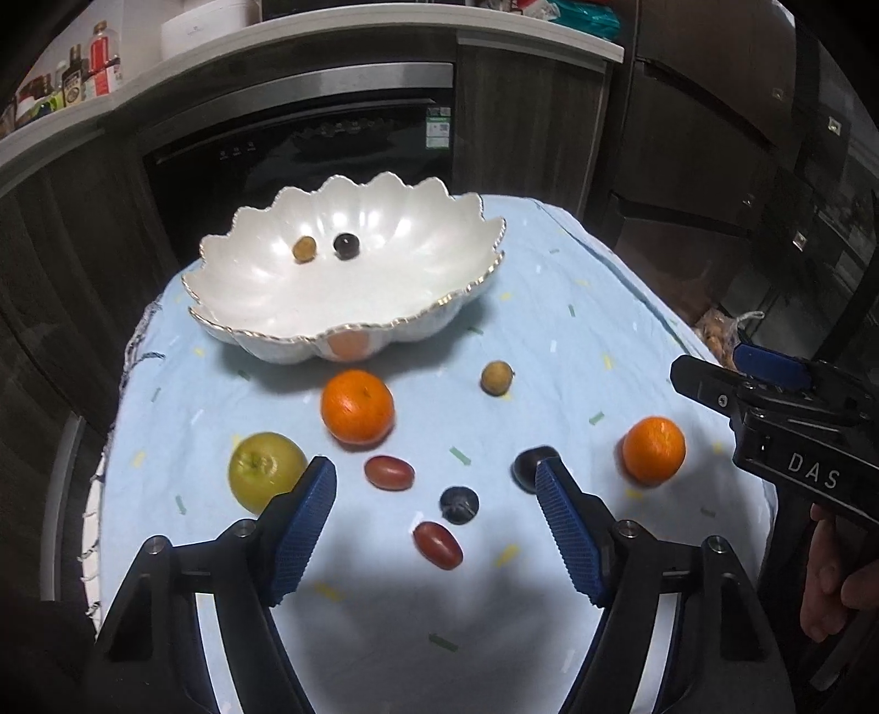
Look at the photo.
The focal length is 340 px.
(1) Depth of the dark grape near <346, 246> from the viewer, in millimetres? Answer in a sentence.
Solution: The dark grape near <346, 246> lies at roughly 316 millimetres from the camera.
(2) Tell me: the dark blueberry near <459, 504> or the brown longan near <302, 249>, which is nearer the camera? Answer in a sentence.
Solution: Between the brown longan near <302, 249> and the dark blueberry near <459, 504>, the nearer to the camera turns out to be the dark blueberry.
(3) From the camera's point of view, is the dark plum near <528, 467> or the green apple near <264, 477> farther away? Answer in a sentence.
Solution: Of the green apple near <264, 477> and the dark plum near <528, 467>, the more distant from the viewpoint is the dark plum.
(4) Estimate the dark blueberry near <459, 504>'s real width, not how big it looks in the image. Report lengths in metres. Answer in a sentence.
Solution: The width across the dark blueberry near <459, 504> works out to 0.02 metres.
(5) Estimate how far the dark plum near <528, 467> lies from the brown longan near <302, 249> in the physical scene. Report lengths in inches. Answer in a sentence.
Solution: As the crow flies, the brown longan near <302, 249> to the dark plum near <528, 467> is 12 inches.
